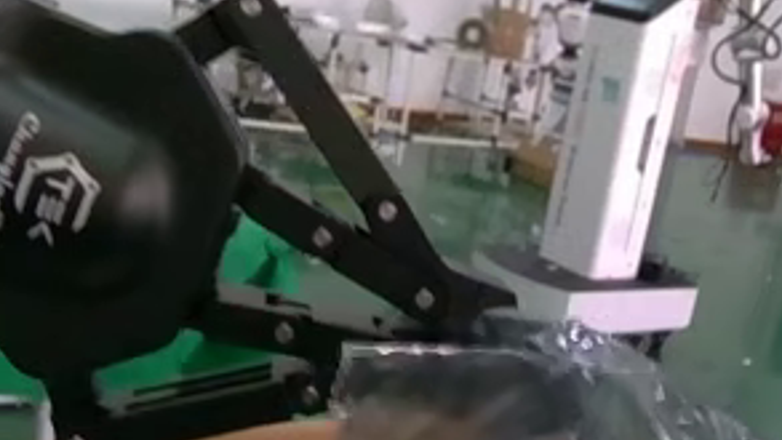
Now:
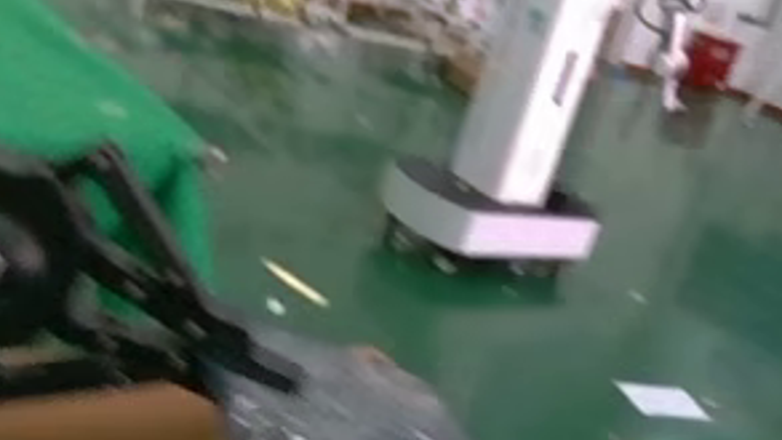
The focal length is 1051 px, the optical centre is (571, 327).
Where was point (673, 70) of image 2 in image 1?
[756, 122]
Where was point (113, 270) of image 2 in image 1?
[292, 206]
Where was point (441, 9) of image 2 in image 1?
[500, 106]
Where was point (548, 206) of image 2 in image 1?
[642, 278]
